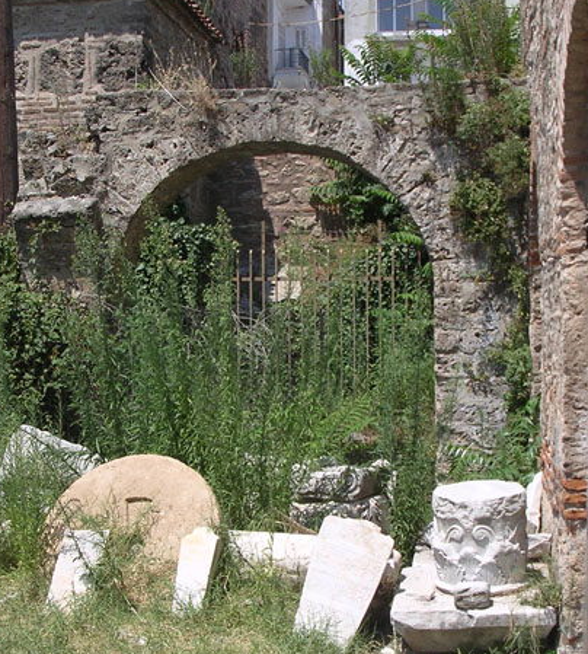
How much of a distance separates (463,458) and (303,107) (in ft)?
11.1

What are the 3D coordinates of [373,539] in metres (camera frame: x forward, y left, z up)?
(5.13, -0.42, -1.13)

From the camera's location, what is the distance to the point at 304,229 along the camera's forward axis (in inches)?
562

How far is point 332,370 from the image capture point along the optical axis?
805cm

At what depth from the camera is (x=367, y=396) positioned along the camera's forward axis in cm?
707

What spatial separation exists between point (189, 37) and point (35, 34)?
2129mm

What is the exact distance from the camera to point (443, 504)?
5.00 m

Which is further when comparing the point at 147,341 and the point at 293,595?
the point at 147,341

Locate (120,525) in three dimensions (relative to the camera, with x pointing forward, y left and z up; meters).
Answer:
(5.68, 1.04, -1.18)

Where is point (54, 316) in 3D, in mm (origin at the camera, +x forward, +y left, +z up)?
(8405, 2123, 90)

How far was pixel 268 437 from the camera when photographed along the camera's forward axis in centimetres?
617

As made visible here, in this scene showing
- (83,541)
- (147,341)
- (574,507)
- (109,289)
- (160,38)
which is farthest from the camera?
(160,38)

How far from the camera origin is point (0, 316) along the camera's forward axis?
742 cm

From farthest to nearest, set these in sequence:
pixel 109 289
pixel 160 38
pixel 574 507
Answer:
pixel 160 38 → pixel 109 289 → pixel 574 507

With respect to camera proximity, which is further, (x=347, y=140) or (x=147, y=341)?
(x=347, y=140)

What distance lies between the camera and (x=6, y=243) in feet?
29.7

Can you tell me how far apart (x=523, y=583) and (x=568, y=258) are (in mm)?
1656

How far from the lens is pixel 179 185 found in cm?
920

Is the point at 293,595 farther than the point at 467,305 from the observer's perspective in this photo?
No

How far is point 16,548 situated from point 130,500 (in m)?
0.79

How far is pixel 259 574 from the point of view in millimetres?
5338

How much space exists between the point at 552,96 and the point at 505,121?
2.92 meters

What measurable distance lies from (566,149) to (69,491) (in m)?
3.58
